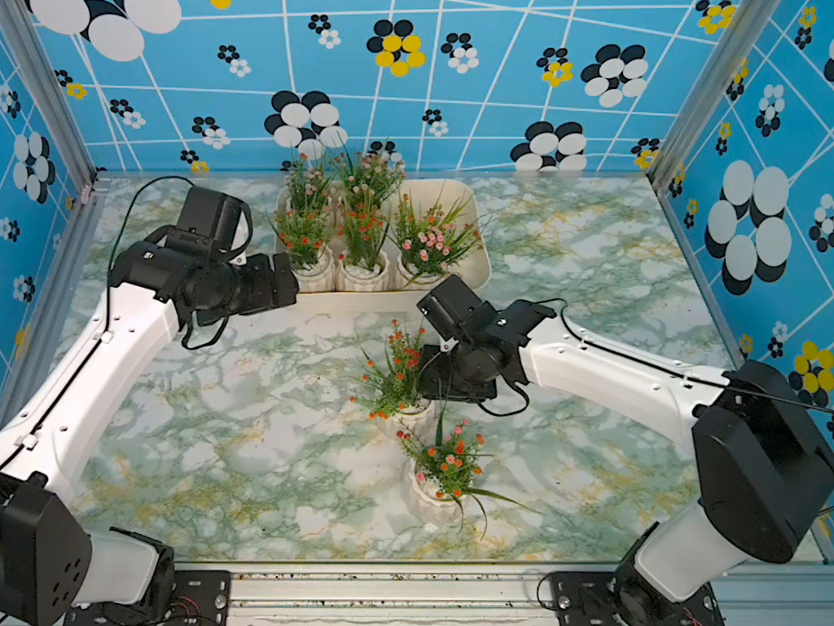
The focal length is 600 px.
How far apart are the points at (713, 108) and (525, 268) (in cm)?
45.4
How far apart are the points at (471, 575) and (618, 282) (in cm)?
55.8
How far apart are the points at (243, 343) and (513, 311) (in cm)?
49.4
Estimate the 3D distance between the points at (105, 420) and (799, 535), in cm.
53.7
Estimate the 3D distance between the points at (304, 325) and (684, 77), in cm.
81.9
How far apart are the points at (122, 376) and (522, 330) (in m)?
0.39
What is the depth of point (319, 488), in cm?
84.8
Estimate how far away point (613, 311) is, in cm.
102.9
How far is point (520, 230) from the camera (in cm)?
114.2
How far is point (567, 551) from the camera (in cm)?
79.6
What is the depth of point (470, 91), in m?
1.11
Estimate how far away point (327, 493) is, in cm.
84.0
